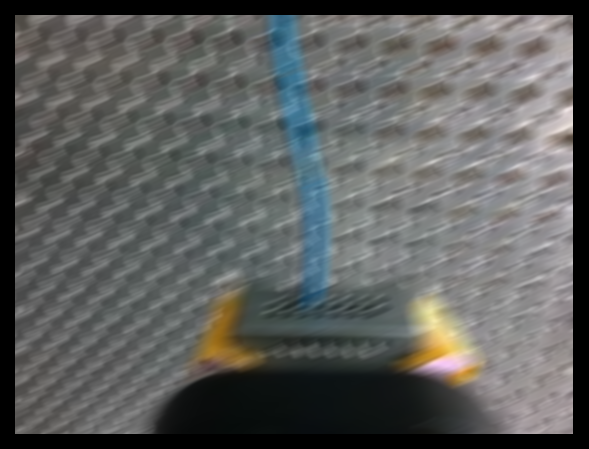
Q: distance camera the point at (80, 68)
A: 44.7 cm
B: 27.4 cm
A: B
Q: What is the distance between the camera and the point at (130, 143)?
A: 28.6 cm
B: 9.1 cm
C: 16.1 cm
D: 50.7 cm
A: A
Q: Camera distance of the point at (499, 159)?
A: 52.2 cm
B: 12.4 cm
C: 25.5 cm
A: C
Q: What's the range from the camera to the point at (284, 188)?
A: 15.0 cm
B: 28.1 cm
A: B
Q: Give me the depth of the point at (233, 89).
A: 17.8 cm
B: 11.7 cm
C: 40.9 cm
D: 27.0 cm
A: D
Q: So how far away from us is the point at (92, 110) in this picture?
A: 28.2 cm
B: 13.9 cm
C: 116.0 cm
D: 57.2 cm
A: A
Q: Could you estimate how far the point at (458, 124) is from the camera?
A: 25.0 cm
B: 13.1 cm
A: A
